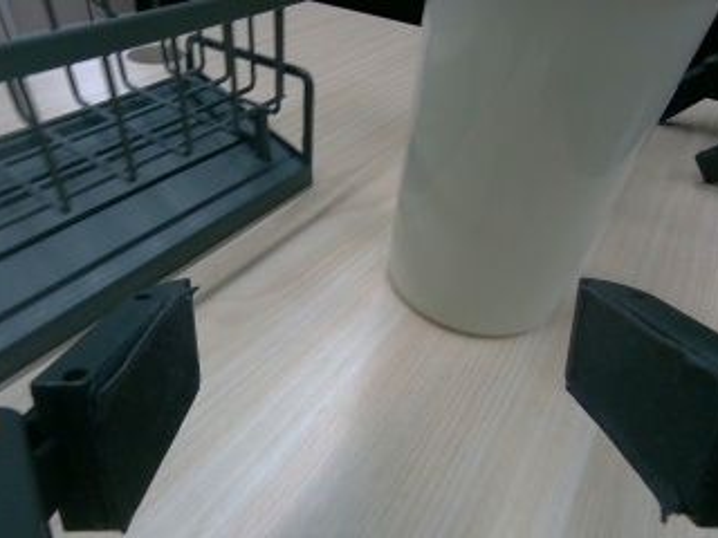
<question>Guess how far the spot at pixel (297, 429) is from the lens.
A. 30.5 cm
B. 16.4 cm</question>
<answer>B</answer>
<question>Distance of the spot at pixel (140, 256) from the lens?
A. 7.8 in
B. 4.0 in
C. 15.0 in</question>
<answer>A</answer>
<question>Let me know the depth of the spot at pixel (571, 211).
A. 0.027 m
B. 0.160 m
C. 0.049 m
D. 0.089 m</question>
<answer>B</answer>
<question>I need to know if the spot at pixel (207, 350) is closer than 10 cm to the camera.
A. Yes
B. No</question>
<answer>B</answer>
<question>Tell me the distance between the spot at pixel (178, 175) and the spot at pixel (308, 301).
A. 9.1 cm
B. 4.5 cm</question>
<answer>A</answer>
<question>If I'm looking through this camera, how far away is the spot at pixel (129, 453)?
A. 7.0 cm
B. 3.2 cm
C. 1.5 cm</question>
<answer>A</answer>
